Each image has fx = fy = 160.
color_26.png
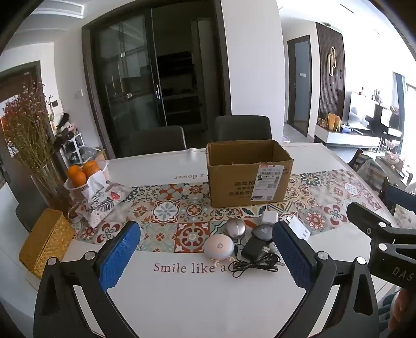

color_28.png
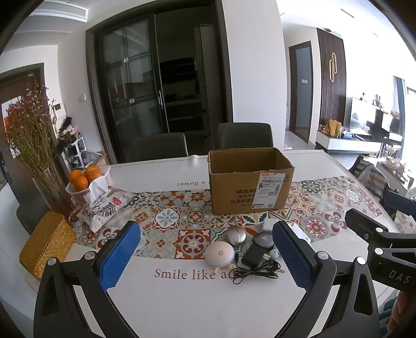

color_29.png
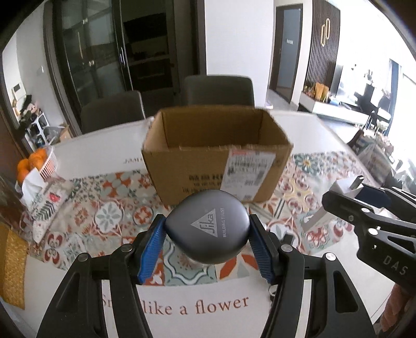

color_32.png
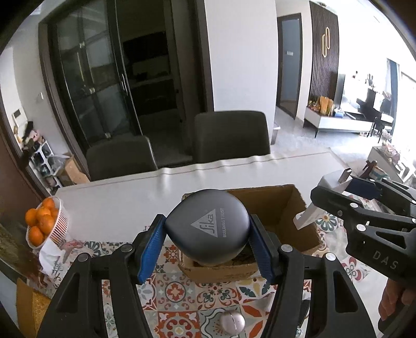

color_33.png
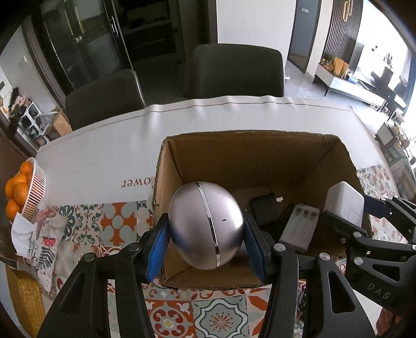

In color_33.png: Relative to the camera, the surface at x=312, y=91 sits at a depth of 1.744m.
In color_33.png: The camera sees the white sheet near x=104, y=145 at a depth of 0.388m.
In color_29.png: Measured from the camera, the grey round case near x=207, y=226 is 0.101m away.
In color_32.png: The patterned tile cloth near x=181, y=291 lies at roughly 0.300m from the camera.
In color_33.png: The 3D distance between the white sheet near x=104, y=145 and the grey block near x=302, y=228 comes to 0.508m.
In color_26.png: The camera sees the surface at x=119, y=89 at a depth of 1.462m.
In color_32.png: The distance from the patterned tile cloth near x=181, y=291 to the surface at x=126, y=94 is 1.489m.
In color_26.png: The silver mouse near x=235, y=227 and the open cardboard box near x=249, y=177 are 0.140m apart.
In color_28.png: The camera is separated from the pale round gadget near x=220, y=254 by 0.343m.
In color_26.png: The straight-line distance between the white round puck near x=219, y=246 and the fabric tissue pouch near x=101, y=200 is 0.432m.
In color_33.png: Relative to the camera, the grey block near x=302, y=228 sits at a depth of 0.206m.
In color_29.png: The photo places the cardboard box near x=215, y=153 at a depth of 0.227m.
